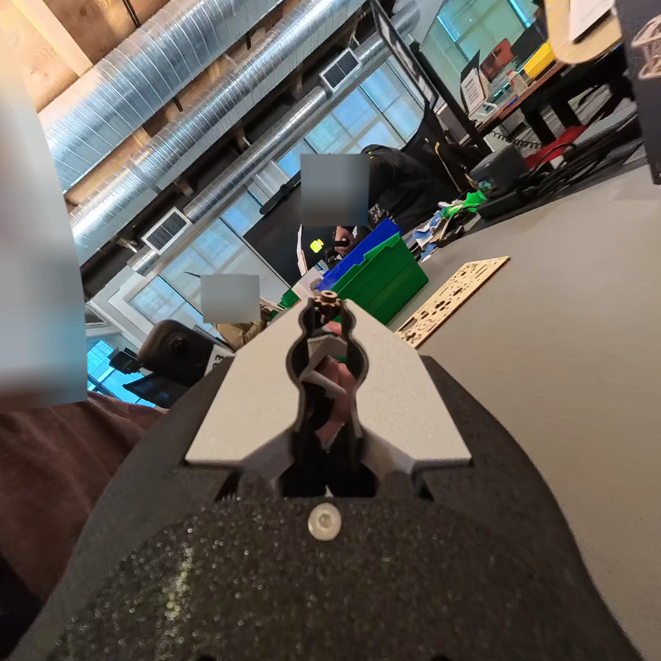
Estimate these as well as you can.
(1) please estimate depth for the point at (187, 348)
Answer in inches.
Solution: I'd estimate 9.4 in.
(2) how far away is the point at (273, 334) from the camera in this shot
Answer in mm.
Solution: Maybe 105 mm.
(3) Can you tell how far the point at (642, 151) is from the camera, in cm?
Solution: Somewhere near 30.0 cm.
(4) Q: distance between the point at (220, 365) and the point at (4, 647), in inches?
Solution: Just about 9.4 in.
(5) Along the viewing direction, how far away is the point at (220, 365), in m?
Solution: Roughly 0.091 m from the viewpoint.
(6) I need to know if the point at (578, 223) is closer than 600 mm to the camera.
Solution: Yes
